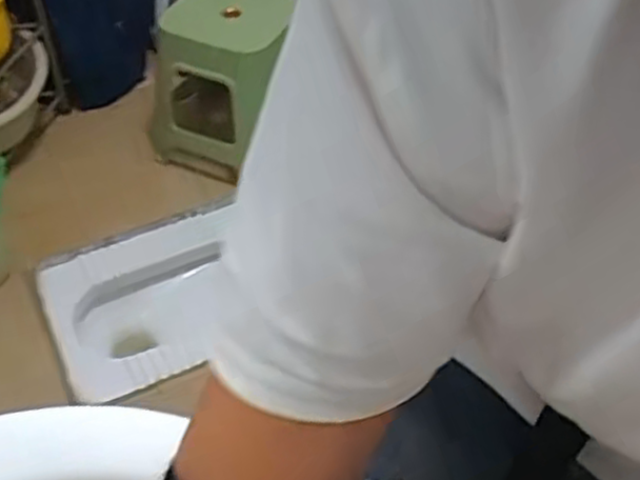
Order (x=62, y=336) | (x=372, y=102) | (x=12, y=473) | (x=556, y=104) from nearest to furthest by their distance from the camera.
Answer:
1. (x=556, y=104)
2. (x=372, y=102)
3. (x=12, y=473)
4. (x=62, y=336)

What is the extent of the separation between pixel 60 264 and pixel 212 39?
56.5 centimetres

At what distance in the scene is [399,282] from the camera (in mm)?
253

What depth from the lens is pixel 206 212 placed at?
1.66 m

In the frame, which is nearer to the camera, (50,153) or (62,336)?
(62,336)

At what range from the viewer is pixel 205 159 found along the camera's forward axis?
169.7cm

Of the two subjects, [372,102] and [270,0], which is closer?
[372,102]

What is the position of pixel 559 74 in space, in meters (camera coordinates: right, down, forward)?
(0.056, -0.039, 0.178)

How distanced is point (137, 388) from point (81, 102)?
86.9cm

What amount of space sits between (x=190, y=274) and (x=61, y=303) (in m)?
0.28

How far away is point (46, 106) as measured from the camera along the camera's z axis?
177.4 centimetres

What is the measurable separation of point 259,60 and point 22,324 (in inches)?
29.03

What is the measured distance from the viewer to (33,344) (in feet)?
4.77

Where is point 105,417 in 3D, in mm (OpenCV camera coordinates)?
(-133, 110, 446)

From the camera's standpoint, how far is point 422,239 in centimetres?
23.8

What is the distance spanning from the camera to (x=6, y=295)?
4.746ft

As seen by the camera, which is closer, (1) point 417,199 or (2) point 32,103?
(1) point 417,199

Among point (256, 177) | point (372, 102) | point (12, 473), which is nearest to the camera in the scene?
point (372, 102)

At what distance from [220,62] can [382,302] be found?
4.553 feet

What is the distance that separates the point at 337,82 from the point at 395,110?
24mm

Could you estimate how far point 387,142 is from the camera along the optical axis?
0.736ft

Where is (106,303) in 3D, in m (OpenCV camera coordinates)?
(-0.453, 0.135, 1.543)

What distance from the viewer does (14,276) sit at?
57.58 inches
